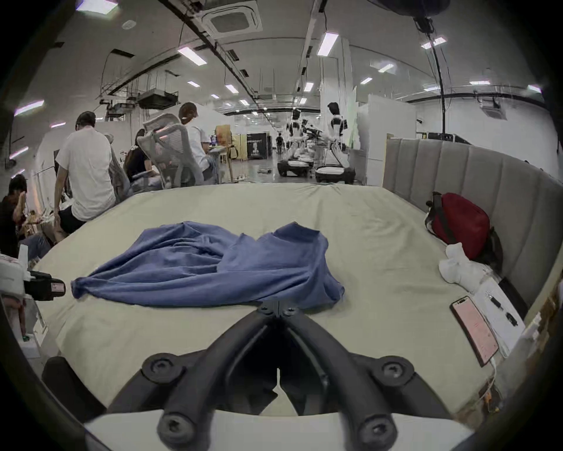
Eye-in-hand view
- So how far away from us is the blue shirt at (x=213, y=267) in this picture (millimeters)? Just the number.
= 310
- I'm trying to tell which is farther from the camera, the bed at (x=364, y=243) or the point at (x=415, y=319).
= bed at (x=364, y=243)
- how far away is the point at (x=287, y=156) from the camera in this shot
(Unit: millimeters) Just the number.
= 3521
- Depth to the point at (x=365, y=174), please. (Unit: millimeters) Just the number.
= 2722
